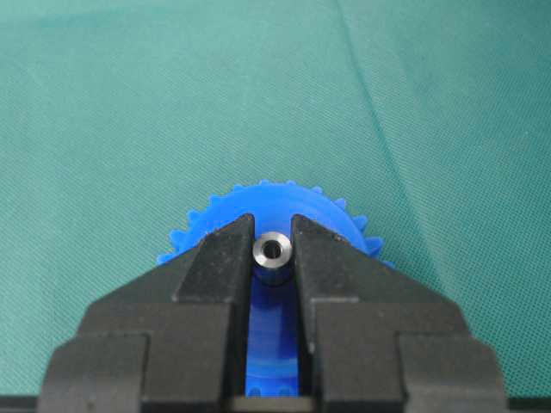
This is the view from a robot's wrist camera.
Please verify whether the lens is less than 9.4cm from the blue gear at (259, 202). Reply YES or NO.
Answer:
NO
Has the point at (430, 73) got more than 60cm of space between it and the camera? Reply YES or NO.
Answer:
NO
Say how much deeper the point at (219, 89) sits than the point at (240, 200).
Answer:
About 7.5cm
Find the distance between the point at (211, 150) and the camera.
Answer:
About 24.4cm
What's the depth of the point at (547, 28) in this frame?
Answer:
About 27.9cm
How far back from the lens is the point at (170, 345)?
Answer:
About 8.2cm
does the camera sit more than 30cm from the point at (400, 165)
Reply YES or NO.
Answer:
NO
